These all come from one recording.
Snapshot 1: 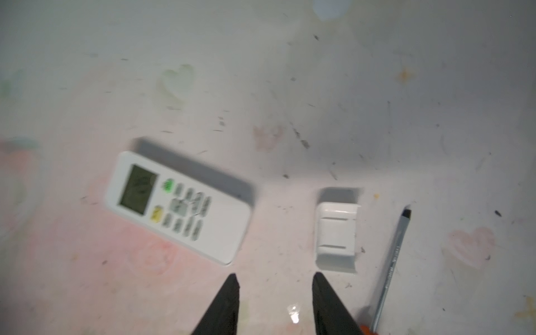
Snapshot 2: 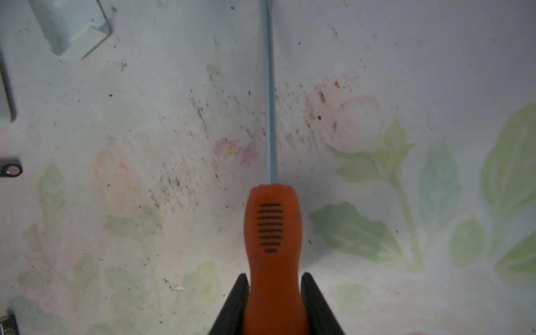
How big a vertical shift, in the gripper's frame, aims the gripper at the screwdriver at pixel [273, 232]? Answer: 1.5 in up
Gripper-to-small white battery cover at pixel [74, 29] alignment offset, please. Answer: 5.1 in left, then 4.4 in up
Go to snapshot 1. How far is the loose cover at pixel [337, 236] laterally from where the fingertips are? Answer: 2.3 in right
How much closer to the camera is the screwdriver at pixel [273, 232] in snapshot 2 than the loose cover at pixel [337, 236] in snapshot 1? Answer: 3.8 in
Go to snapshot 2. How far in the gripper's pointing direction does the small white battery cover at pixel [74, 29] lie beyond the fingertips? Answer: approximately 3.6 in
